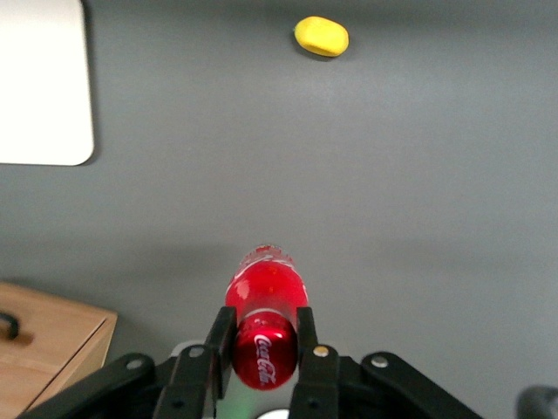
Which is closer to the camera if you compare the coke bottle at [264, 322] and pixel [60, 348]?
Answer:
Looks like the coke bottle at [264, 322].
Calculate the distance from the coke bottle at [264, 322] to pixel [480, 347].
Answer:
~29.4 inches
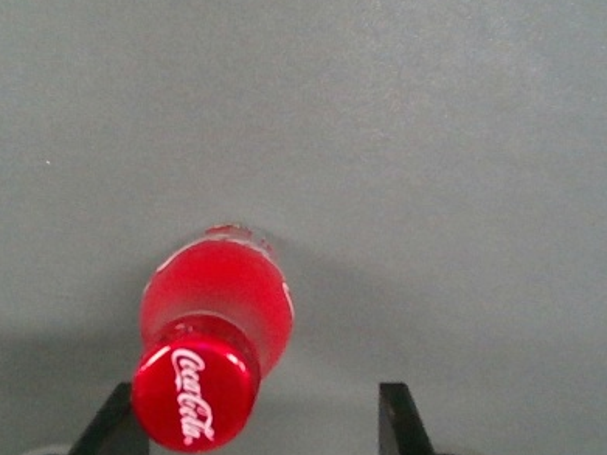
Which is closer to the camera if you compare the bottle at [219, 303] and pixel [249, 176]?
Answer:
Looks like the bottle at [219, 303].
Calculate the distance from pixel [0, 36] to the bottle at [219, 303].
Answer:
~8.7 inches
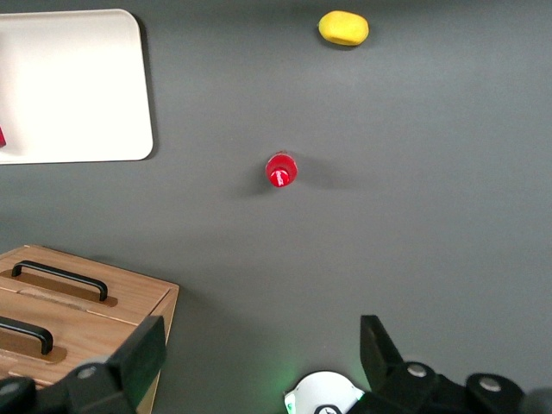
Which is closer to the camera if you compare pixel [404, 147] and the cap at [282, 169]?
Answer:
Looks like the cap at [282, 169].
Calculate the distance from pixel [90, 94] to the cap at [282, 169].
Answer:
~16.8 inches
